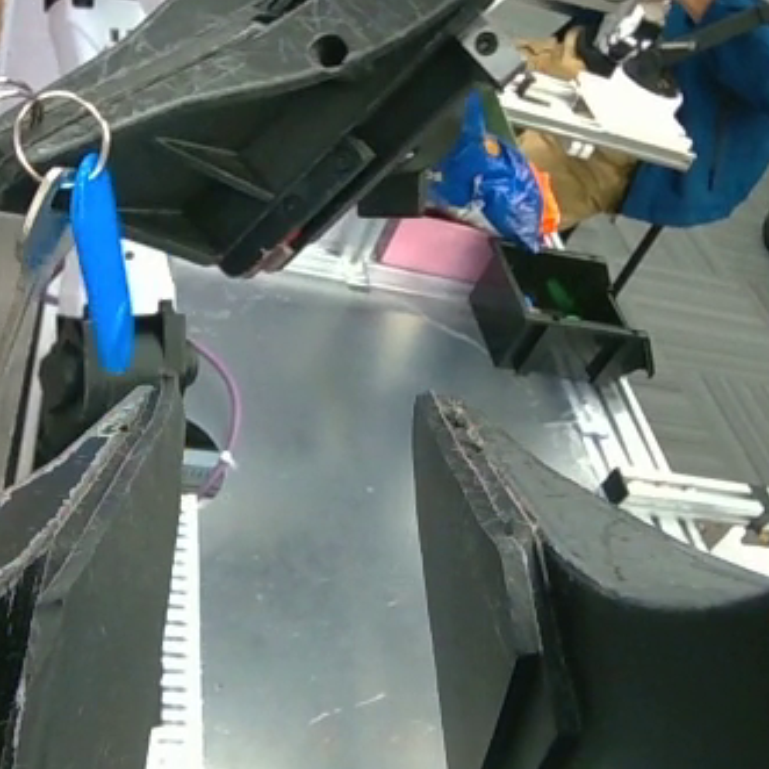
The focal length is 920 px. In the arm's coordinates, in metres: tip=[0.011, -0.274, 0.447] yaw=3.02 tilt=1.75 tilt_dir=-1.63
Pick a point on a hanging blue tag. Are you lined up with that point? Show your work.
Hanging blue tag: pixel (101, 263)
Going straight down, the gripper lands: below the image
Offset right in the image ~ -0.038 m
Offset up in the image ~ 0.039 m
Image right, in the arm's axes = (cos(yaw), sin(yaw)) = (cos(3.02), sin(3.02)) = (-0.993, 0.121)
Image up, in the arm's axes = (-sin(yaw), cos(yaw)) = (-0.121, -0.993)
Move = offset right * image right + offset up * image up = -0.038 * (-0.993, 0.121) + 0.039 * (-0.121, -0.993) = (0.033, -0.043) m
Goal = tip + move = (0.011, -0.274) + (0.033, -0.043) = (0.044, -0.317) m
Length of the move = sqrt(0.033**2 + (-0.043)**2) = 0.054 m
Lined up (within 0.02 m)? 0.054 >= 0.02, so no
